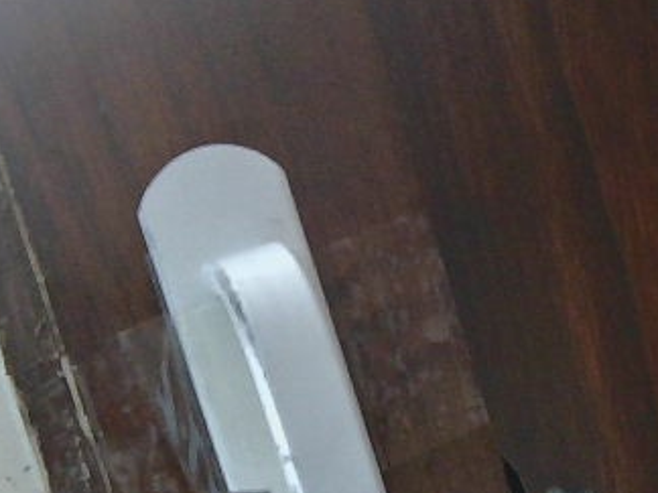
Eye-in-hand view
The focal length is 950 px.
Question: Is it the case that the white bar seen at column 287, row 398 lies farther from the camera than the point at column 175, row 471? Return a boolean.
Answer: false

Question: What's the distance to the point at column 3, row 311 from the camera position?
Answer: ~8.5 inches

Question: I need the actual distance from the point at column 305, row 63 to the white bar seen at column 287, row 398, not the on-screen one.
Answer: ~3.1 inches

Question: Quick sanity check: the point at column 608, row 297 more than 20 inches out from the camera? Return a boolean.
Answer: false

Question: which is nearer, the point at column 606, row 258 or the point at column 104, row 169
Answer: the point at column 104, row 169

